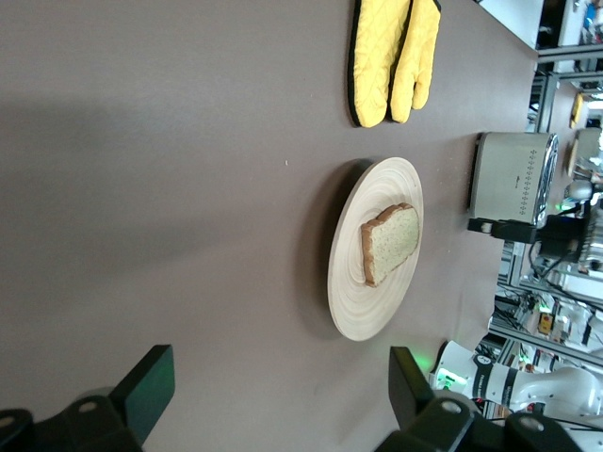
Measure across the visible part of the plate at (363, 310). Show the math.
Actual size ≈ 29.4 cm
Edges: (354, 340), (396, 157)
Apparent size = √((396 − 354)² + (340 − 157)²) = 188 px
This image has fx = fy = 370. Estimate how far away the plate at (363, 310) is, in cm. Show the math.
Depth = focal length × actual size / apparent size = 370 × 29.4 / 188 = 57.9 cm
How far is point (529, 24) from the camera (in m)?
1.242
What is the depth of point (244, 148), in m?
0.386
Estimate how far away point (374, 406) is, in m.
0.795
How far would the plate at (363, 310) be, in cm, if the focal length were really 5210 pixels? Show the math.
Depth = focal length × actual size / apparent size = 5210 × 29.4 / 188 = 814.8 cm
